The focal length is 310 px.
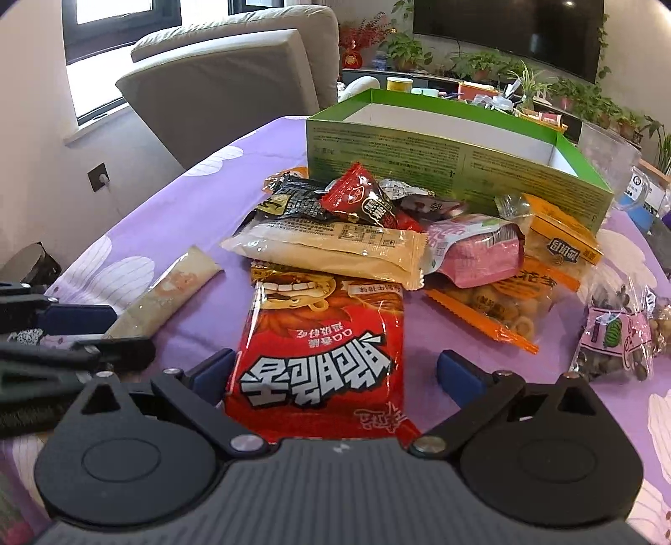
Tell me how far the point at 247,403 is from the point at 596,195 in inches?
10.84

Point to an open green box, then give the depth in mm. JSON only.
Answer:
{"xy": [457, 159], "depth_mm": 215}

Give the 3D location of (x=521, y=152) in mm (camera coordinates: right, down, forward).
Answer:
(248, -172, 346)

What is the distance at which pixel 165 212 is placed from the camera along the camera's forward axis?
25.7cm

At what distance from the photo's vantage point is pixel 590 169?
214mm

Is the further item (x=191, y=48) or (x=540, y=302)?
(x=191, y=48)

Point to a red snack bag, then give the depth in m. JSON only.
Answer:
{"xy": [322, 356], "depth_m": 0.124}

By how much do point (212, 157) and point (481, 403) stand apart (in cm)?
39.0

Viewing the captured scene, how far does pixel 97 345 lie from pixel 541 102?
270.0 cm

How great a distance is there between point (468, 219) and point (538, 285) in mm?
64

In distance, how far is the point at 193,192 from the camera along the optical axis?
0.930 feet

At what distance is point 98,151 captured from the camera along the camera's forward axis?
812 mm

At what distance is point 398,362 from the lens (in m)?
0.125

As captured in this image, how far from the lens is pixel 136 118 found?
3.059 ft

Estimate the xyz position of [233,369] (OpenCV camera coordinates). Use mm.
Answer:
(-44, 38, 122)

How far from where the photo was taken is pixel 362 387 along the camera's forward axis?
11.4 centimetres

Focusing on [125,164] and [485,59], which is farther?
[485,59]

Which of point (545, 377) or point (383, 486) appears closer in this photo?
point (383, 486)

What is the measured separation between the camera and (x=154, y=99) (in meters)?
0.618
